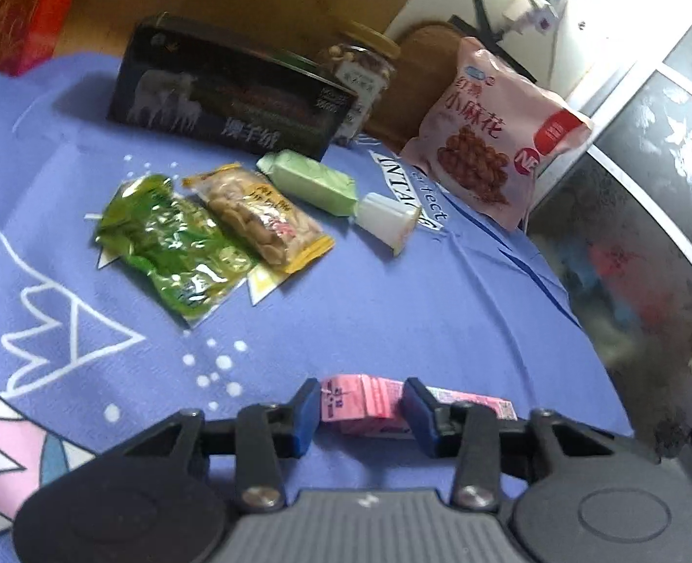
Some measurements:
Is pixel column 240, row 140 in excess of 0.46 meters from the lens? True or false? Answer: False.
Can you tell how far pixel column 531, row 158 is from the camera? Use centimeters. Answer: It's about 43.8 centimeters away.
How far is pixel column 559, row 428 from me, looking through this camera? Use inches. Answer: 3.0 inches or so.
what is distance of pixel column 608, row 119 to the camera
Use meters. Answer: It's roughly 0.527 meters from the lens.
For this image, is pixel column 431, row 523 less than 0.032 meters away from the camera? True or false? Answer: False.
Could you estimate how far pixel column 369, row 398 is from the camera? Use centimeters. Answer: 13.6 centimeters.
